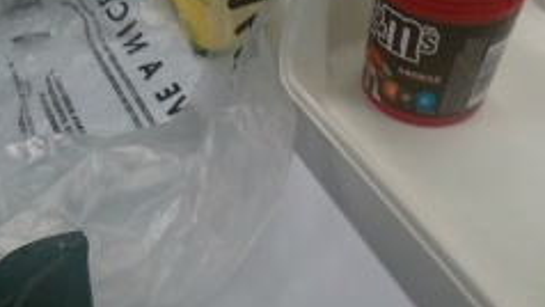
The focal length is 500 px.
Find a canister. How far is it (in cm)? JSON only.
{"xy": [445, 42], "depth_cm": 20.8}
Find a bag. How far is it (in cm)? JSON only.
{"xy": [26, 120], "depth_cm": 24.5}
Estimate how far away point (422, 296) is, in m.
0.19
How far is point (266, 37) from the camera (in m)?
0.22
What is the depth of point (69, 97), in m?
0.26
